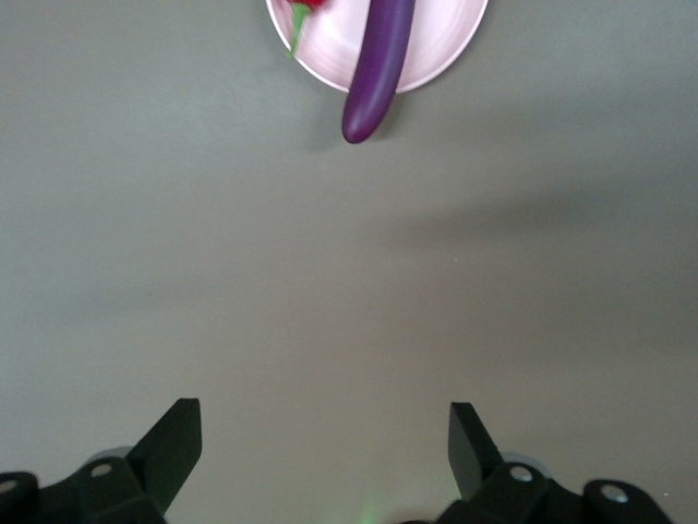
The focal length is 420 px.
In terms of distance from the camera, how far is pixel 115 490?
0.096 metres

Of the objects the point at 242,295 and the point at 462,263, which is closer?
the point at 462,263

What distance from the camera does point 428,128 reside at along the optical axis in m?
0.424

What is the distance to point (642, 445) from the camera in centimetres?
54.3

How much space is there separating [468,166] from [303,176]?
17.2 cm

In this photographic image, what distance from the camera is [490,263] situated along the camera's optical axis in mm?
469

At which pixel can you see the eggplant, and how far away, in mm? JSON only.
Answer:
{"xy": [375, 66], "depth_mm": 353}

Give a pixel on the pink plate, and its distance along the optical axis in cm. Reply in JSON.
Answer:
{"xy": [446, 43], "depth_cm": 38.6}

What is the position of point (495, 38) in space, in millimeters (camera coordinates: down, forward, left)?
(-213, 392, -134)

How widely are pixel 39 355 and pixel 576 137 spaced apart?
27.37 inches

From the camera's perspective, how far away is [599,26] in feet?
1.257

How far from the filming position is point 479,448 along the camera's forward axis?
11.9 centimetres

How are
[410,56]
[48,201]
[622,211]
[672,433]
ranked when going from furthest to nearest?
[672,433] > [48,201] > [622,211] > [410,56]

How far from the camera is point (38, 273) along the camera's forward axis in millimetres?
510

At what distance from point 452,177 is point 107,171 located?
37.3cm

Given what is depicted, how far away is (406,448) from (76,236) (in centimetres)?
49.1

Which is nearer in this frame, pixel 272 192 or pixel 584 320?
pixel 272 192

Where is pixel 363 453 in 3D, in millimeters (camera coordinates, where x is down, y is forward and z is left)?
(256, 577, -16)

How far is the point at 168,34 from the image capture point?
408mm
